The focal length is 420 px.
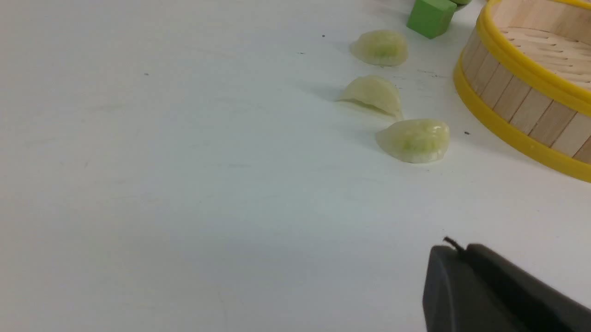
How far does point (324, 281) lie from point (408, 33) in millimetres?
340

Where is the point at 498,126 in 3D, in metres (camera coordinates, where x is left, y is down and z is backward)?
(-0.169, -0.038, -0.353)

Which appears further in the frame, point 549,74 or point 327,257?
point 549,74

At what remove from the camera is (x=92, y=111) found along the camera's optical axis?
0.29m

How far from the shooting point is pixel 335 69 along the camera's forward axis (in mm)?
389

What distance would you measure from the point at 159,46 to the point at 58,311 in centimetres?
24.6

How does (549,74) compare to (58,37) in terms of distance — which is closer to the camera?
(549,74)

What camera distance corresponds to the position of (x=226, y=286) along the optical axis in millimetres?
219

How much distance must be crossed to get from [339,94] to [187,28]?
16.1cm

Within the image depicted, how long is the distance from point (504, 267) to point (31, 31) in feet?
1.30

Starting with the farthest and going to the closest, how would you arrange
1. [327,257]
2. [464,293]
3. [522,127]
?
[522,127] → [327,257] → [464,293]

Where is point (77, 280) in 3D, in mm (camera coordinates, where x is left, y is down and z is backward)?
(110, 55, -209)

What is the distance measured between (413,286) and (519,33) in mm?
342

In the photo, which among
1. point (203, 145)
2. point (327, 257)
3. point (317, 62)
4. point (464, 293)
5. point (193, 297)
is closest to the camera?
point (464, 293)

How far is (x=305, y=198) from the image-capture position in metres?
0.27

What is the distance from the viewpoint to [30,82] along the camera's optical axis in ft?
1.01

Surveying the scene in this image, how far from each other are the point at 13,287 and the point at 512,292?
216mm

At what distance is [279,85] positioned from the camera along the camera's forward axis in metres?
0.36

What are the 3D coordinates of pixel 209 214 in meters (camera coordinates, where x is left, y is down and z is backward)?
(0.053, 0.026, -0.250)

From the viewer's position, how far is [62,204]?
0.783 feet

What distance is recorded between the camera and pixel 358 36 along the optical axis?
17.55 inches

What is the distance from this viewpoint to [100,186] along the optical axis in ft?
0.83

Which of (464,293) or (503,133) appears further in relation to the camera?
(503,133)
